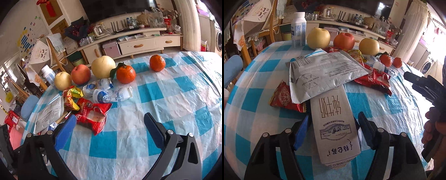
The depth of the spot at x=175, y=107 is 13.6 cm.
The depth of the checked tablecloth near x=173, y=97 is 15.4 cm.
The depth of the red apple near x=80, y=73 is 28.1 cm.
